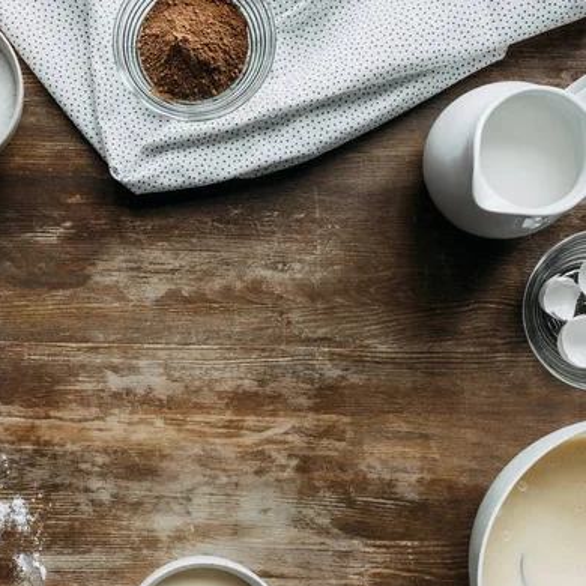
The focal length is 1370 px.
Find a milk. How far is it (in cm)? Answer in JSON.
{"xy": [532, 151], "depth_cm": 87.5}
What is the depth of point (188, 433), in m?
0.93
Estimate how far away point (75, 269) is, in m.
0.93
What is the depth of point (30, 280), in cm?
93.4
